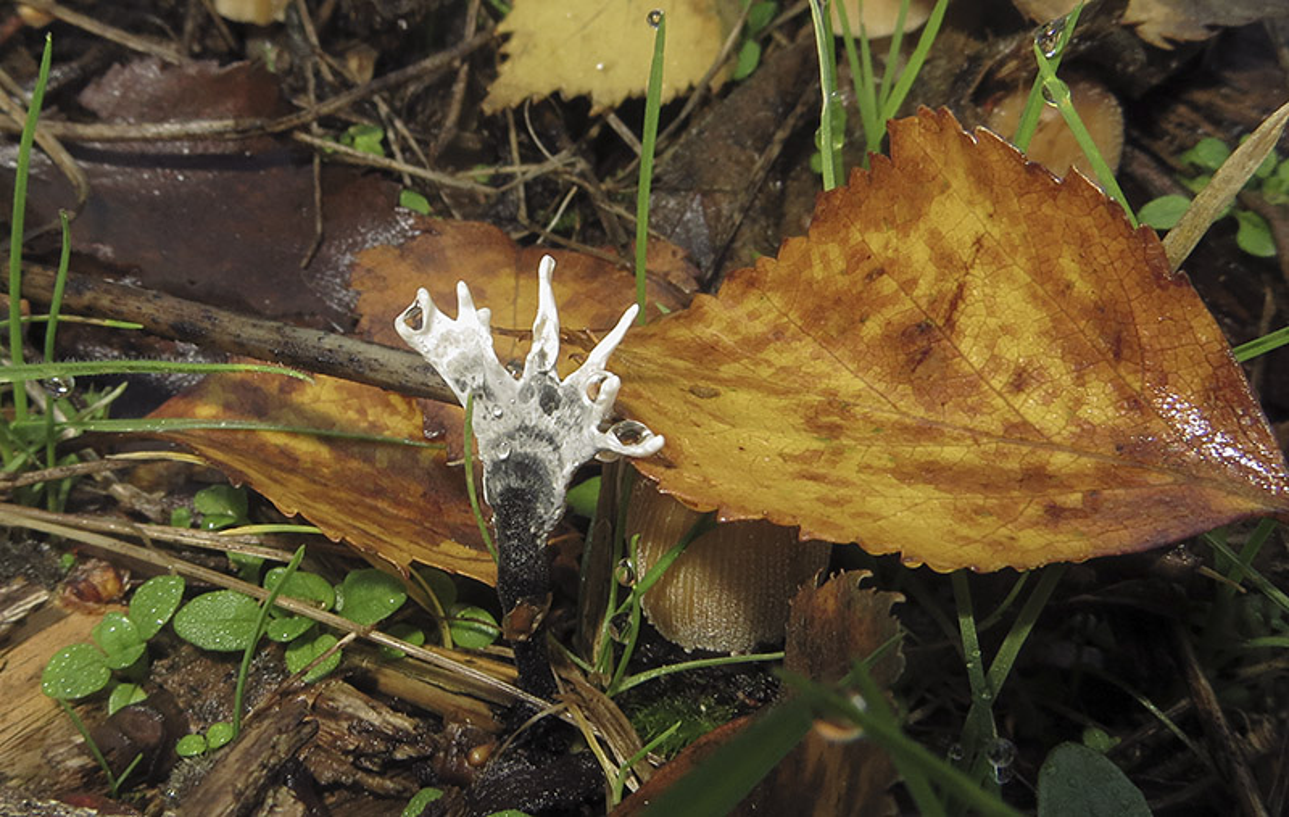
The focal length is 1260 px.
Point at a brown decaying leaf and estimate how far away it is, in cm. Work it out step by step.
Position in the image: (405, 476)
Edge pixels: (274, 500), (661, 244)
Span in the image = √((661 − 274)² + (500 − 244)²) = 464 px
Actual span ≈ 4.9 cm
Distance = focal length × actual span / span in the image = 1260 × 4.9 / 464 = 13.3 cm
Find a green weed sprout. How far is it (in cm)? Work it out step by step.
Position in the image: (648, 158)
Edge pixels: (638, 323), (658, 10)
Span in the image = √((658 − 638)² + (323 − 10)²) = 314 px
Actual span ≈ 3.0 cm
Distance = focal length × actual span / span in the image = 1260 × 3.0 / 314 = 12.0 cm
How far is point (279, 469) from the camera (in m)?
0.128
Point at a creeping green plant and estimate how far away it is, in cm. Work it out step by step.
Position in the image: (111, 658)
Edge pixels: (76, 729), (158, 576)
Span in the image = √((158 − 76)² + (729 − 576)²) = 174 px
Actual span ≈ 1.7 cm
Distance = focal length × actual span / span in the image = 1260 × 1.7 / 174 = 12.3 cm
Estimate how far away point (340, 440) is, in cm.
13.0
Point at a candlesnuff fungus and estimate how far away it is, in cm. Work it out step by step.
Position in the image: (527, 440)
Edge pixels: (543, 257), (553, 692)
Span in the image = √((553 − 543)² + (692 − 257)²) = 435 px
Actual span ≈ 3.5 cm
Distance = focal length × actual span / span in the image = 1260 × 3.5 / 435 = 10.1 cm
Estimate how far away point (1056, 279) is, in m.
0.108
